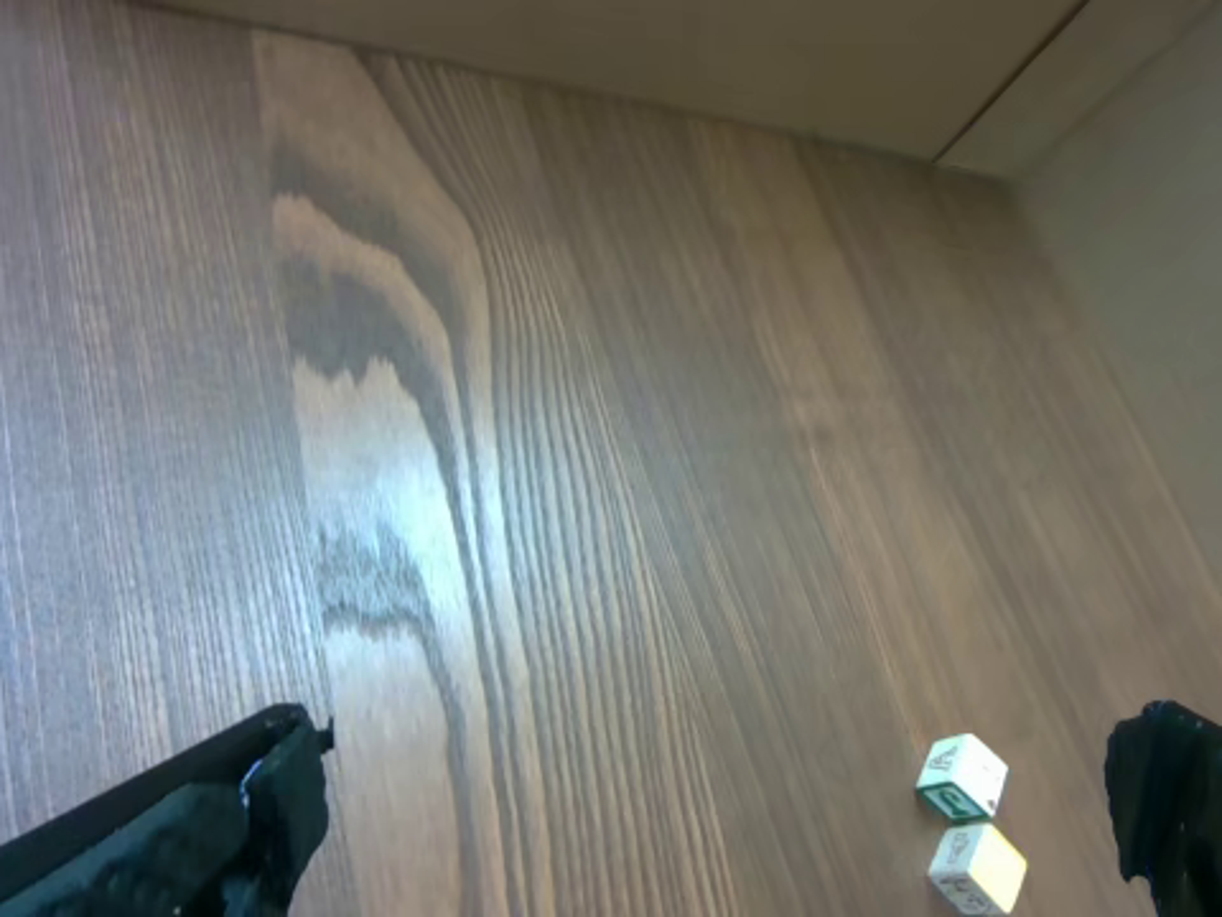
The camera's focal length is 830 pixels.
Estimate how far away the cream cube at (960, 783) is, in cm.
42.6
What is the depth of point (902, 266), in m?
0.652
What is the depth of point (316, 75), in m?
0.455
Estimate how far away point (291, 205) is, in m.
0.411
